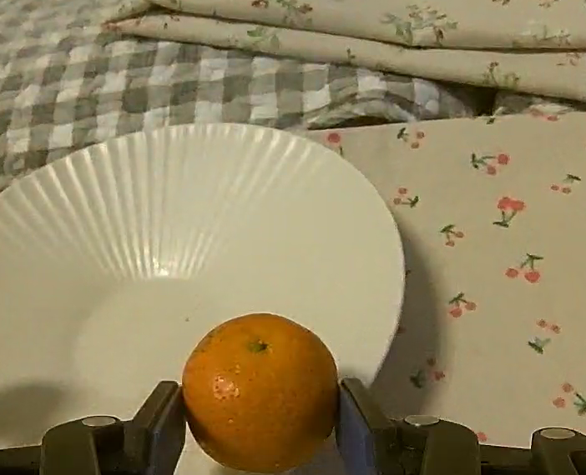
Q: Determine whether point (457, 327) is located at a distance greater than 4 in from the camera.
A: Yes
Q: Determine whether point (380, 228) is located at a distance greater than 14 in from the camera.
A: No
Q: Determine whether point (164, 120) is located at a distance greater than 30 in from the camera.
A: No
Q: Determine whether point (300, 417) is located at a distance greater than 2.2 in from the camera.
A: Yes
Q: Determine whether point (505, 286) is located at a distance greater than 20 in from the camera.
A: No
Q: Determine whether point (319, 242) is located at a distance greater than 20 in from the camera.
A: No
